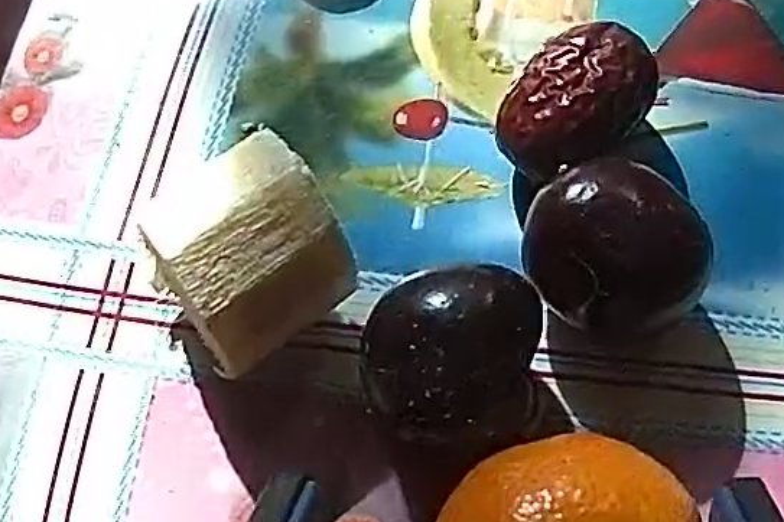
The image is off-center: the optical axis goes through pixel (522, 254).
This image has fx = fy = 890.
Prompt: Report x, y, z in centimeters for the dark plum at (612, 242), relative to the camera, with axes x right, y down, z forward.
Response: (1.3, -0.3, 12.4)

